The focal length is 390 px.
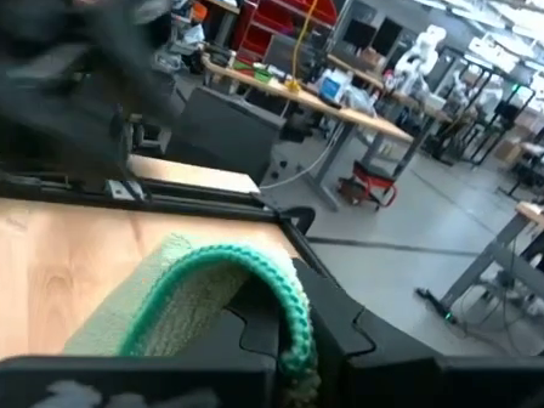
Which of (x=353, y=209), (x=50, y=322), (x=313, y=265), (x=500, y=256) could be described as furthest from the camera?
(x=353, y=209)

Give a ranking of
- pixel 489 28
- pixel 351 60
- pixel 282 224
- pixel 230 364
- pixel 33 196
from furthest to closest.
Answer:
pixel 489 28
pixel 351 60
pixel 282 224
pixel 33 196
pixel 230 364

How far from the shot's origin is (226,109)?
6.952 ft

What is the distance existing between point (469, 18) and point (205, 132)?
4.632 m

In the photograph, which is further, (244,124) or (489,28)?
(489,28)

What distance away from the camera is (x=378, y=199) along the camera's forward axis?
3.751m

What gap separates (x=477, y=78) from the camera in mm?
5494

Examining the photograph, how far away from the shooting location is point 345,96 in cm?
302.3

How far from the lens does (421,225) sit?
3.948 m

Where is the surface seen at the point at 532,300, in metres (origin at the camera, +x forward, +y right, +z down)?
(2.629, 1.659, 0.619)

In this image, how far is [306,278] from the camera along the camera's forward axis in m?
0.092

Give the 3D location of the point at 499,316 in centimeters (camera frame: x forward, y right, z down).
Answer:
(279.2, 154.9, 76.9)

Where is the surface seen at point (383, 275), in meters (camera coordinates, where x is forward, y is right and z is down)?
(2.735, 0.748, 0.484)

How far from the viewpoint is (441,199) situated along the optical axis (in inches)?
198.95

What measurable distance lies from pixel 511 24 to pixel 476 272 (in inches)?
157.82

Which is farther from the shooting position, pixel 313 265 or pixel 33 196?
pixel 313 265

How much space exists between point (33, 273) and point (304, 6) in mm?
4909

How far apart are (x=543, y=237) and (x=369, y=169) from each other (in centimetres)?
141.8

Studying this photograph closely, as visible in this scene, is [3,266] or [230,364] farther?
[3,266]

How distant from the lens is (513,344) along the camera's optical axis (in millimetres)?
2606

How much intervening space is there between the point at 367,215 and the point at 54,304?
3.320 m

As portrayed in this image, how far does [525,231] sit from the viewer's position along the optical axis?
259.7 centimetres

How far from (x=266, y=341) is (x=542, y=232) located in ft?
10.305
